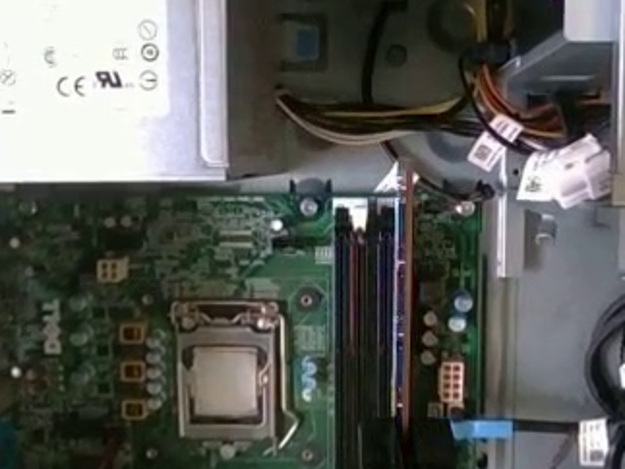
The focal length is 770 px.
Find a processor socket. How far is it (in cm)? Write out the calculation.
Position in the image: (231, 342)
Opposite edges: (227, 301), (227, 440)
Size in the image = 440 − 301 = 139 px
True size ≈ 6.7 cm
Distance = focal length × true size ÷ size in the image = 770 × 6.7 ÷ 139 = 37.1 cm
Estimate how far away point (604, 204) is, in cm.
21.7
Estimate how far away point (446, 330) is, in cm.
35.6
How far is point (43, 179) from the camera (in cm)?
21.3
